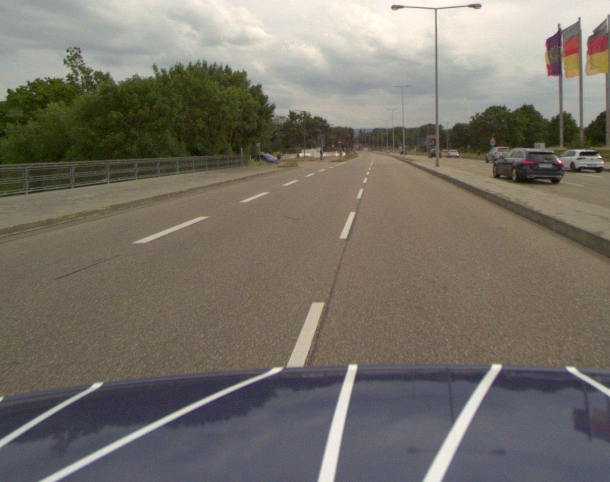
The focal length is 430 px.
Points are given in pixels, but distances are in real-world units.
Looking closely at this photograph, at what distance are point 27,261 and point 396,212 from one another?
7.60 meters

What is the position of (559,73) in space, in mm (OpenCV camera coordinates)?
(37761, -24170, 55657)

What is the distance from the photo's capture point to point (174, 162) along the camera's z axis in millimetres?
28305

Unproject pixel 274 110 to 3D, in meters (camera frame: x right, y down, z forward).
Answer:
(-2.90, -12.62, 40.33)

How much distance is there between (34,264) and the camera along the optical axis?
7660 mm

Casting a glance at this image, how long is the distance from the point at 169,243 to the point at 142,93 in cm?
2436

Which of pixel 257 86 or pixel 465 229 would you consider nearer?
pixel 465 229

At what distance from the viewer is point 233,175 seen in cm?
2593

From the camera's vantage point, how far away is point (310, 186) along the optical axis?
62.6ft

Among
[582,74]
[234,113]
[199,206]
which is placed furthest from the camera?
[582,74]

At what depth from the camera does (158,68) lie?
32.1m

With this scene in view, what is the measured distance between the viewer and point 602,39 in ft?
165

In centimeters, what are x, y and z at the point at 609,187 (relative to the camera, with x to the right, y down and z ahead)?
(1257, -210, 1615)

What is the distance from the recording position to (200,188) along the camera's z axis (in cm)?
1867

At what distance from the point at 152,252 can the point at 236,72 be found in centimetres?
3132

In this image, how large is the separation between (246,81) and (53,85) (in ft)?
150

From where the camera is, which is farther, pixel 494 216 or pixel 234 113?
pixel 234 113

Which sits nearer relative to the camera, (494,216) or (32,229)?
(494,216)

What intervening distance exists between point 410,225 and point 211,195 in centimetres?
1041

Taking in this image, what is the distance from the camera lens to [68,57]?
151 ft

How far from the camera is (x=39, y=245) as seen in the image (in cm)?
918

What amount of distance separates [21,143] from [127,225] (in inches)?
1304

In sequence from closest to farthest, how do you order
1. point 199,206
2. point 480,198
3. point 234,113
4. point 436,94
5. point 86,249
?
point 86,249
point 480,198
point 199,206
point 436,94
point 234,113
